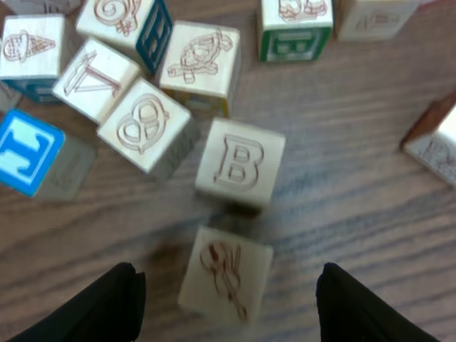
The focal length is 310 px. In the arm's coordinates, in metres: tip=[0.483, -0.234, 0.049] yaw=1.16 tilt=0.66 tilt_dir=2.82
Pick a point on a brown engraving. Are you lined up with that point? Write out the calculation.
Brown engraving: pixel (225, 271)
Spot straight below the gripper: (221, 272)
Gap right in the image: about 0.002 m
Gap up in the image: about 0.000 m
Image right, in the arm's axes = (cos(yaw), sin(yaw)) = (cos(1.16), sin(1.16)) = (0.399, 0.917)
Image up, in the arm's axes = (-sin(yaw), cos(yaw)) = (-0.917, 0.399)
Move = gap right * image right + gap up * image up = 0.002 * (0.399, 0.917) + 0.000 * (-0.917, 0.399) = (0.001, 0.002) m
Goal = tip + move = (0.483, -0.234) + (0.001, 0.002) = (0.484, -0.232) m
Length of the move = sqrt(0.001^2 + 0.002^2) = 0.002 m
Lined up (within 0.02 m)? 0.002 < 0.02, so yes
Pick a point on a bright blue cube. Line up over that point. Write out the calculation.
Bright blue cube: pixel (22, 151)
Spot straight below the gripper: (221, 272)
Gap right in the image: about -0.084 m
Gap up in the image: about 0.047 m
Image right, in the arm's axes = (cos(yaw), sin(yaw)) = (cos(1.16), sin(1.16)) = (0.399, 0.917)
Image up, in the arm's axes = (-sin(yaw), cos(yaw)) = (-0.917, 0.399)
Move = gap right * image right + gap up * image up = -0.084 * (0.399, 0.917) + 0.047 * (-0.917, 0.399) = (-0.077, -0.058) m
Goal = tip + move = (0.483, -0.234) + (-0.077, -0.058) = (0.406, -0.292) m
Length of the move = sqrt((-0.077)^2 + (-0.058)^2) = 0.096 m
Lined up before moving (within 0.02 m)? 0.096 >= 0.02, so no
